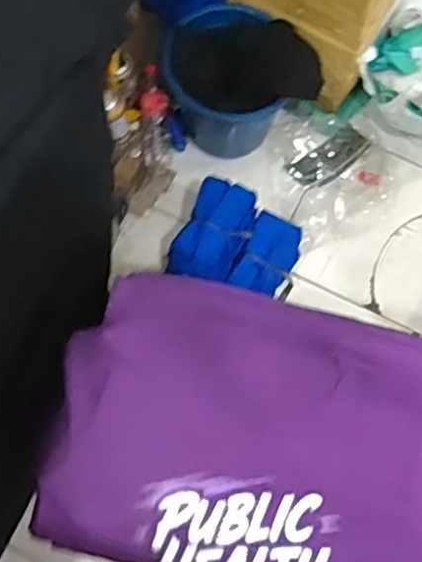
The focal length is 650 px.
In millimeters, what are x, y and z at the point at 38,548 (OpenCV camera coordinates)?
(-347, 542, 1301)

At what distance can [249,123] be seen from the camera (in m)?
1.474

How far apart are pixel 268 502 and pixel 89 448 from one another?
0.249 metres

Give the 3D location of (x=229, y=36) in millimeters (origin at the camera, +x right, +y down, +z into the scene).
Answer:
(41, -529, 1416)

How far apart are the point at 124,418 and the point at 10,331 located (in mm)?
195

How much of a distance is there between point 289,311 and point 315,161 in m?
0.731

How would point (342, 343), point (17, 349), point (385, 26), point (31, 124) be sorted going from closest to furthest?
point (31, 124)
point (342, 343)
point (17, 349)
point (385, 26)

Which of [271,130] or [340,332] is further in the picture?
[271,130]

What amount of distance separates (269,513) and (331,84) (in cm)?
97.6

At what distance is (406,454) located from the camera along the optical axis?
32.36 inches

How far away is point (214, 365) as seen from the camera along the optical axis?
0.873 m

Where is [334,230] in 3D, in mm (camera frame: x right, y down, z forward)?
(282, -115, 1463)

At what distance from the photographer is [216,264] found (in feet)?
4.064

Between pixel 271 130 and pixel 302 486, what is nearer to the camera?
pixel 302 486

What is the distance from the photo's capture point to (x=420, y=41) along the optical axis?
1.445m

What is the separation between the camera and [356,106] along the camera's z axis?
1542mm

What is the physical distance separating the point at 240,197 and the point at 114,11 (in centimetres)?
58.1

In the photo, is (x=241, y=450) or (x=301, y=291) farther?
(x=301, y=291)

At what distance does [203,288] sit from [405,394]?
0.303m

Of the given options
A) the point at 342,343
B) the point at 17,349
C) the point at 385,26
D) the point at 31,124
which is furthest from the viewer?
the point at 385,26

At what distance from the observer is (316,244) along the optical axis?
1464 millimetres

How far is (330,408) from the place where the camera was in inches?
33.14

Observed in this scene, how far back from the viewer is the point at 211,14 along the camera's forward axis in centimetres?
140.1
